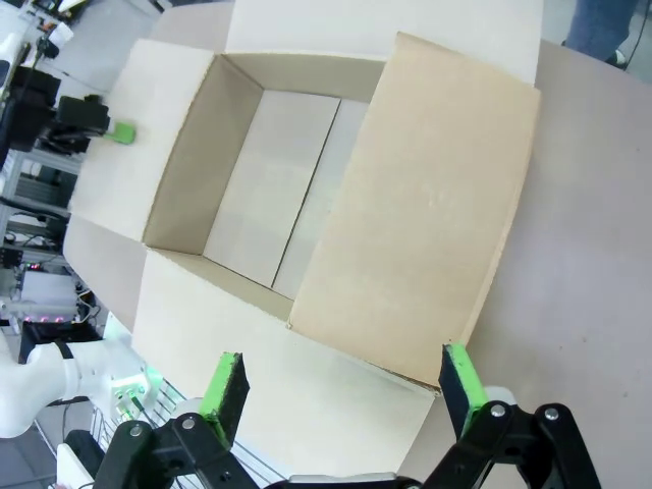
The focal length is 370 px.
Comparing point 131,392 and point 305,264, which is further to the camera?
point 131,392

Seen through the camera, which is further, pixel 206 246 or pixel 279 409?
pixel 206 246

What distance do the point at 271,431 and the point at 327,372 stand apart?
0.09 metres

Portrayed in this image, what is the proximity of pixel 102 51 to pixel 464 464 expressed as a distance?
12.327ft

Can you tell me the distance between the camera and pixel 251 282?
43.3cm

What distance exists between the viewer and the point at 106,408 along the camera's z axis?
0.63 metres

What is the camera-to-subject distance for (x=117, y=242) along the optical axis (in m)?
0.58

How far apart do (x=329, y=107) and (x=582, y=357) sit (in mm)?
393

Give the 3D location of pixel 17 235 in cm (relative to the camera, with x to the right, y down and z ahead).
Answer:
(-184.8, -9.6, 162.4)

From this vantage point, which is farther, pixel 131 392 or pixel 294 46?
pixel 131 392

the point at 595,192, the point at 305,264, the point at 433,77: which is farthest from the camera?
the point at 305,264

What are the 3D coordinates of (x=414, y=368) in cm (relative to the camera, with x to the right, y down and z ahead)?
(5.9, 8.2, 24.8)

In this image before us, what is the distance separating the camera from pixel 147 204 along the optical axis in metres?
0.39

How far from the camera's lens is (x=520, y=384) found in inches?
12.27

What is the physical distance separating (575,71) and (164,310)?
531 mm

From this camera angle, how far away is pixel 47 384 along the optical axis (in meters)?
0.48

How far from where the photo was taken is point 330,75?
0.36 m

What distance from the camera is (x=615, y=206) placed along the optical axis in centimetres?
28.8

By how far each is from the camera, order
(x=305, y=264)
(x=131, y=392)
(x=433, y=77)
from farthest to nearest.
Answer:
(x=131, y=392) > (x=305, y=264) > (x=433, y=77)

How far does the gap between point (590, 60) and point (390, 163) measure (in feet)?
0.98

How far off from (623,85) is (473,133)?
24.9cm

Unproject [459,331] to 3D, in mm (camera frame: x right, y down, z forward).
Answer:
(90, 55, 244)

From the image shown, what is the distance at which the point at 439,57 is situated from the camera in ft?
0.79
